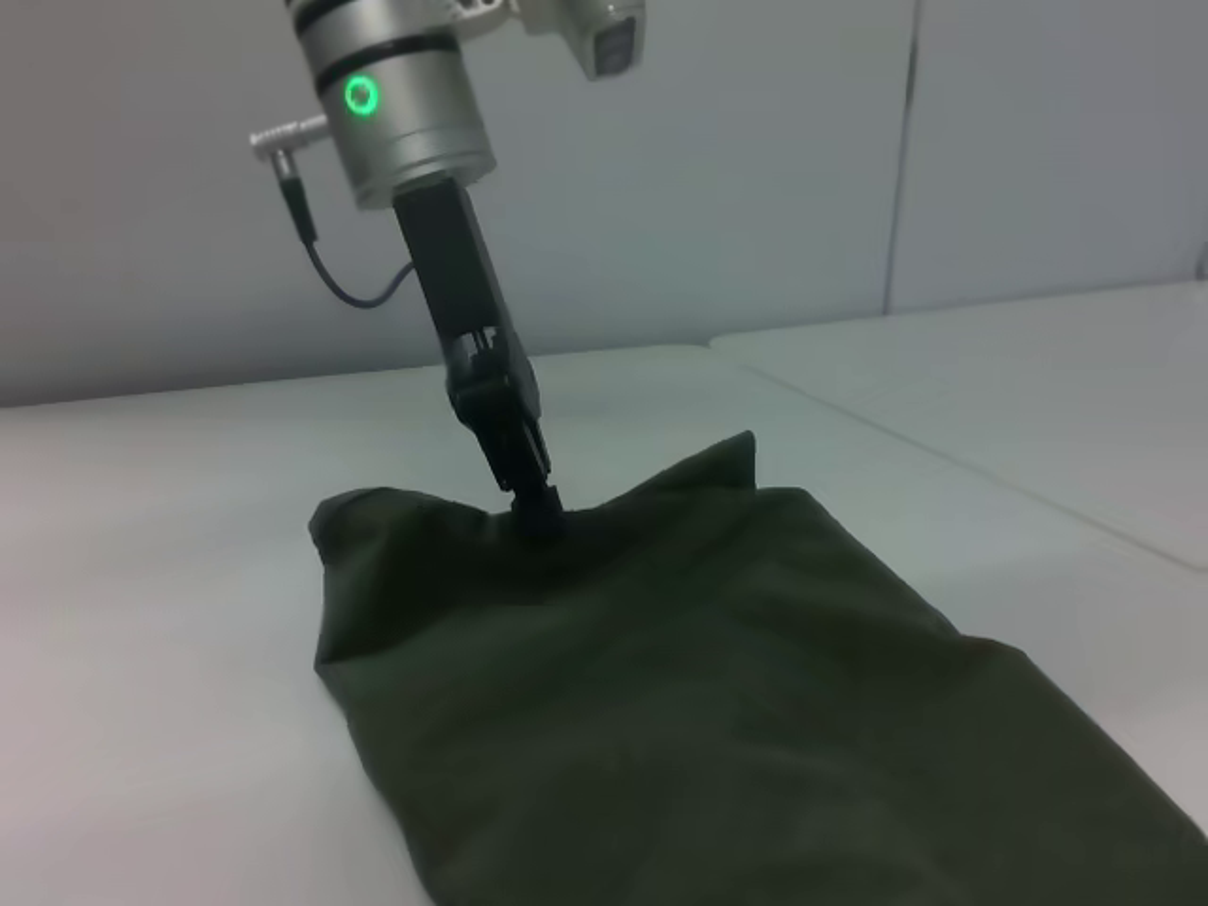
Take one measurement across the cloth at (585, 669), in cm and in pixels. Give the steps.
Physical span: about 26.6 cm
Edge pixels: (316, 669), (1039, 669)
Span in pixels = 1039 - 316 = 723 px
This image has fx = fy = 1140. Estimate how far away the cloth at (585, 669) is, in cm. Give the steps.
Depth = focal length * physical span / span in pixels = 1140 * 26.6 / 723 = 41.9 cm
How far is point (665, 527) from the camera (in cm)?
53.4
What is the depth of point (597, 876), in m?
0.331
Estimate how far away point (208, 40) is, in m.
0.726
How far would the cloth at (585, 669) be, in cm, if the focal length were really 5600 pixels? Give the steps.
Depth = focal length * physical span / span in pixels = 5600 * 26.6 / 723 = 206.0 cm
